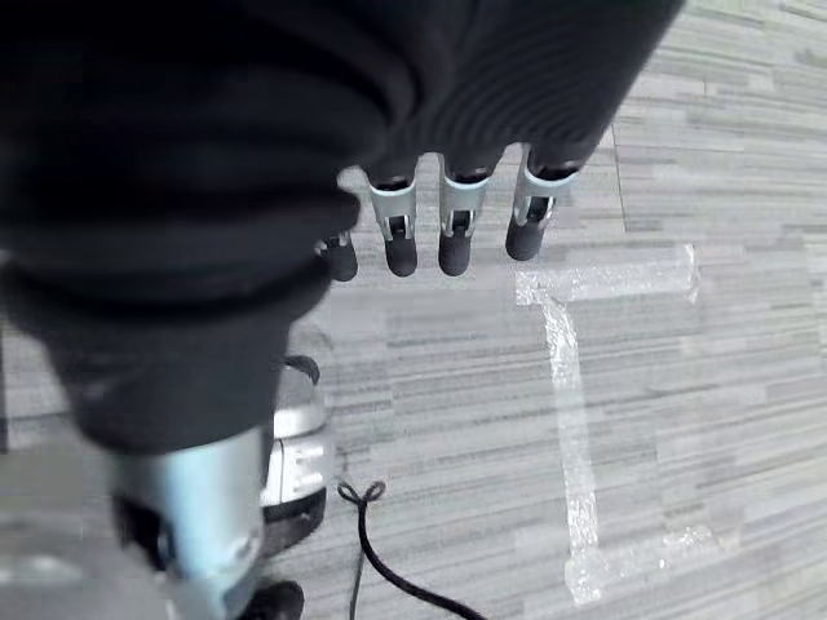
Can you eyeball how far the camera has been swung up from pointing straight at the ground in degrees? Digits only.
17
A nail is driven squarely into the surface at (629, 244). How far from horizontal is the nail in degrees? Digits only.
90
